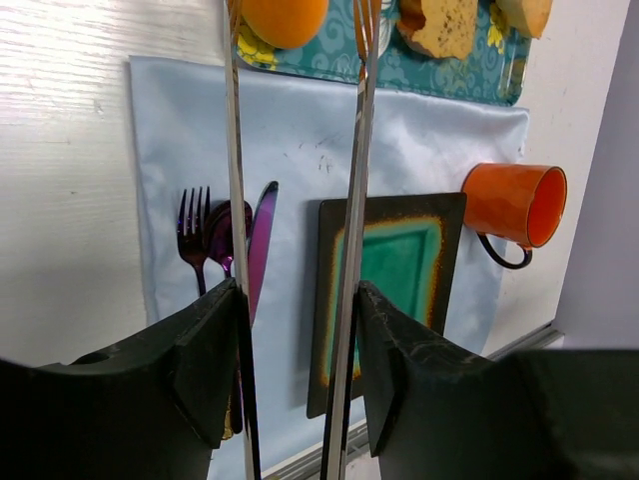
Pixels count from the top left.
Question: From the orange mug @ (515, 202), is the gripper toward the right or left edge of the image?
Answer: Left

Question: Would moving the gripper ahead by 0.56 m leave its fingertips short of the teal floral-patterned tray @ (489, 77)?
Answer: No

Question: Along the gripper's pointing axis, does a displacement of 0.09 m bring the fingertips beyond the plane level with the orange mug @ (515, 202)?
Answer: No

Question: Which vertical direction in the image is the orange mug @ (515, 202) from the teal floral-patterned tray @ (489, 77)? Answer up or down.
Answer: Down

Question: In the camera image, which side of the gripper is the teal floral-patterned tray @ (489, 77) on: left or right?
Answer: Right

